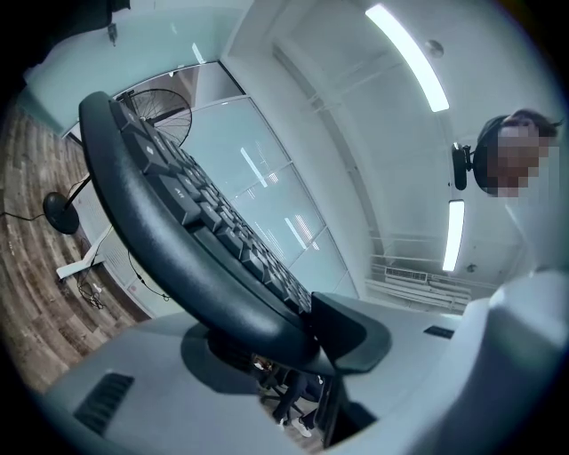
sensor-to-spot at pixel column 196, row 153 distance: 1.1 meters
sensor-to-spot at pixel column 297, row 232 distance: 1.7 meters
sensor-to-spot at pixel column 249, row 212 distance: 1.4 meters
